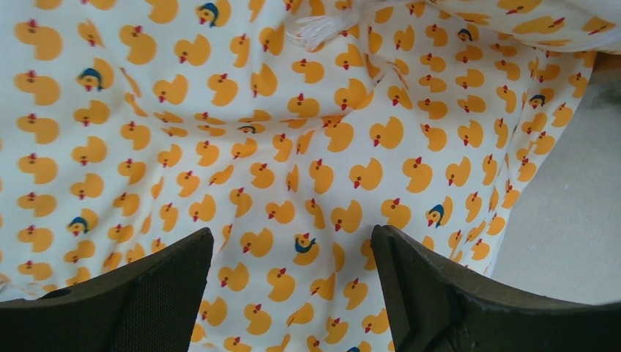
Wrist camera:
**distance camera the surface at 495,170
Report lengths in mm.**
170 millimeters or so.

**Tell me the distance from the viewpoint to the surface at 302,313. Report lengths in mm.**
Estimated at 162 millimeters.

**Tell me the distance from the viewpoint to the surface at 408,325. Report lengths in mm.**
Approximately 98 millimeters.

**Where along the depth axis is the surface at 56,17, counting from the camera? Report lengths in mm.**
The depth is 143 millimeters.

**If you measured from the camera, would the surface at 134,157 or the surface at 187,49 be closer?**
The surface at 187,49 is closer to the camera.

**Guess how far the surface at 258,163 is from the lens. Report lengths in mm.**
Looks like 178 millimeters.

